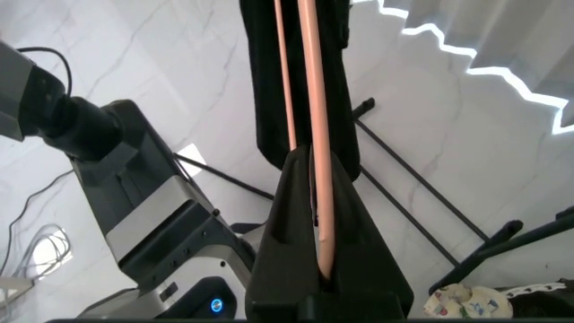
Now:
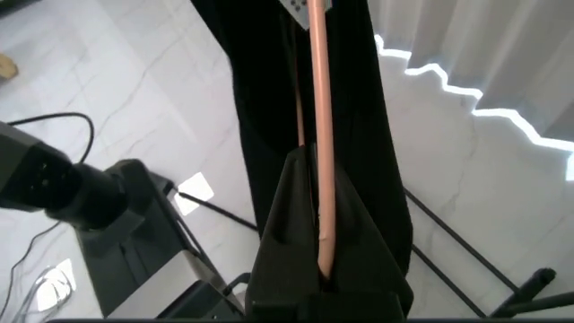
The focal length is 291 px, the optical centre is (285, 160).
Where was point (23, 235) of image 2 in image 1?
[19, 195]
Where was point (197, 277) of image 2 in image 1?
[188, 197]
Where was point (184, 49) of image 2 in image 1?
[173, 11]
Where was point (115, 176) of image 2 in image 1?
[110, 114]
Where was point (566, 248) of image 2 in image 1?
[535, 202]
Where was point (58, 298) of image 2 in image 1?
[57, 252]
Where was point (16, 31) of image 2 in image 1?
out of view
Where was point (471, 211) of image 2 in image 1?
[451, 169]
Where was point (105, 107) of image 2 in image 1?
[94, 70]
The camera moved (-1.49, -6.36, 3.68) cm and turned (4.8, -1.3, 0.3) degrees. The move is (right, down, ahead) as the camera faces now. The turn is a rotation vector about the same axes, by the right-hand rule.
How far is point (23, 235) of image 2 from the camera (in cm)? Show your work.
Match in image 1: (19, 195)
Lens distortion: small
Corrected for the turn = (19, 195) rotated by (-4.8, 1.3, -0.3) degrees = (28, 220)
Shift in y = 220 − 235 = -15 px
Pixels from centre = 220 − 160 = 60 px
Depth = (focal length × move down − pixels from centre × move ahead) / shift = (291 × (-6.36) − 60 × 3.68) / (-15) = (-1850.76 − 220.8) / (-15) = -2071.56 / (-15) = 138.1 cm
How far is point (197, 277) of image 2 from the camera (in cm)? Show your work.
Match in image 1: (188, 197)
Lens distortion: small
Corrected for the turn = (188, 197) rotated by (-4.8, 1.3, -0.3) degrees = (194, 222)
Shift in y = 222 − 277 = -55 px
Pixels from centre = 222 − 160 = 62 px
Depth = (focal length × move down − pixels from centre × move ahead) / shift = (291 × (-6.36) − 62 × 3.68) / (-55) = (-1850.76 − 228.16) / (-55) = -2078.92 / (-55) = 37.8 cm
